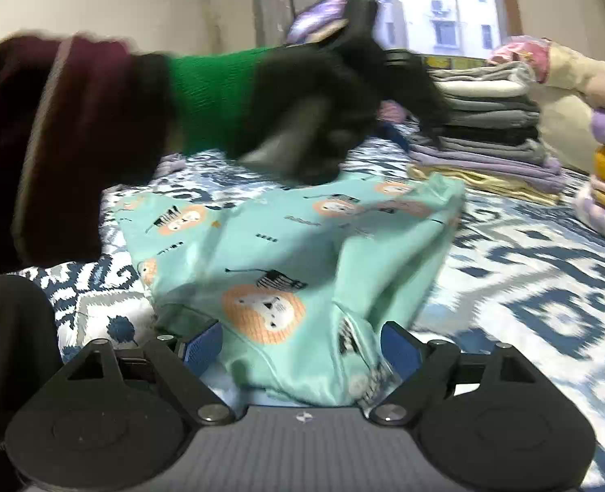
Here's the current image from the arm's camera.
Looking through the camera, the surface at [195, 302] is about 22cm away.
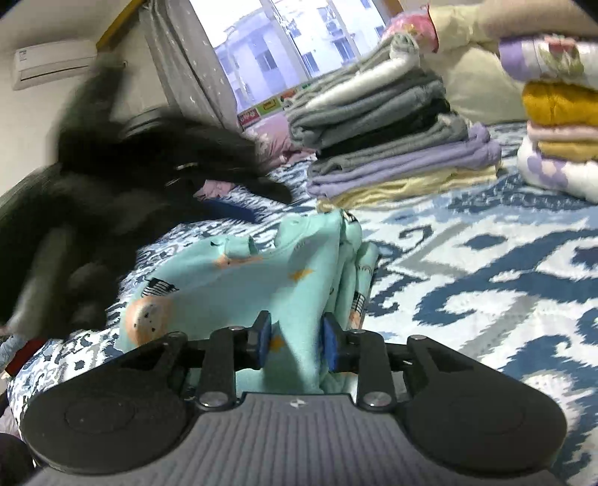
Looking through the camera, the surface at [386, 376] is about 6cm away.
